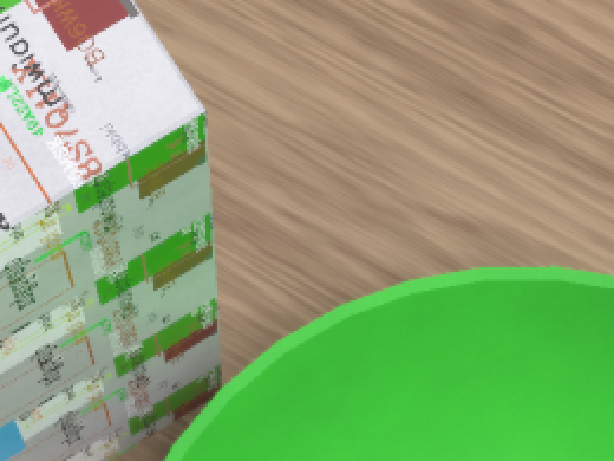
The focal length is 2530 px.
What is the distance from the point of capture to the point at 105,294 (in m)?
0.470

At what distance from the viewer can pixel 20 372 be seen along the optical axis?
48.3 cm

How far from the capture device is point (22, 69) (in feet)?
1.346

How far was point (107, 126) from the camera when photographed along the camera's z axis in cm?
40.8
